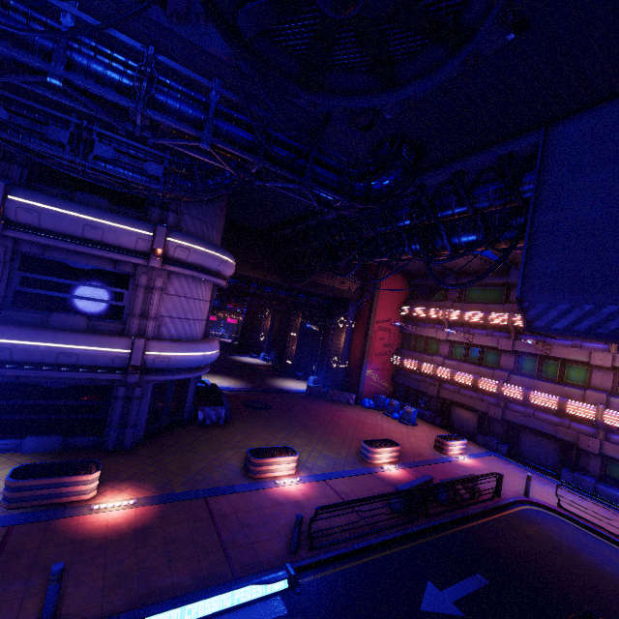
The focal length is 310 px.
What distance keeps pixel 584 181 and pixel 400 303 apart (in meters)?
22.6

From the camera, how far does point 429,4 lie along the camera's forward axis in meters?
5.04

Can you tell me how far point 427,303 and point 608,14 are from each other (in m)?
23.3

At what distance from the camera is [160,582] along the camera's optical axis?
23.8ft

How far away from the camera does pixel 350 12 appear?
15.7 ft

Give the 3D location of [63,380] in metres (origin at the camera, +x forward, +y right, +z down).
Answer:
(12.04, -9.57, 2.77)

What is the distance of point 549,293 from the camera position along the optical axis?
7316 millimetres

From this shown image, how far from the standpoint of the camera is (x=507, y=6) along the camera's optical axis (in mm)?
4348

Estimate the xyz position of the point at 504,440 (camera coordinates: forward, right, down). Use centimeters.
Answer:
(2095, 1319, 887)

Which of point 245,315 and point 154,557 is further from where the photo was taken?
point 245,315

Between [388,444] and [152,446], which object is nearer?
[152,446]

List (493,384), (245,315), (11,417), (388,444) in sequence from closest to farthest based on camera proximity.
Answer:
(11,417)
(388,444)
(493,384)
(245,315)

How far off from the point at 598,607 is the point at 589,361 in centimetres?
1266

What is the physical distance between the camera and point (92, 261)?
40.3 feet

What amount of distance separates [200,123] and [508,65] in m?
6.62

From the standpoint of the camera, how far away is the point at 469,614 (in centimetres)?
809

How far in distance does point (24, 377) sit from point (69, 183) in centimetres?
749

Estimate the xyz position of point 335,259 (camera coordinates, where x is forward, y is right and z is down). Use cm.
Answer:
(1959, 162, -315)

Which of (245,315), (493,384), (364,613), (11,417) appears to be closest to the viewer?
(364,613)

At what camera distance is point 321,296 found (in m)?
30.4

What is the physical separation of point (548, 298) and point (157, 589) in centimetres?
1132

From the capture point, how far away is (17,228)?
34.8 feet

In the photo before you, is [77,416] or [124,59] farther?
[77,416]
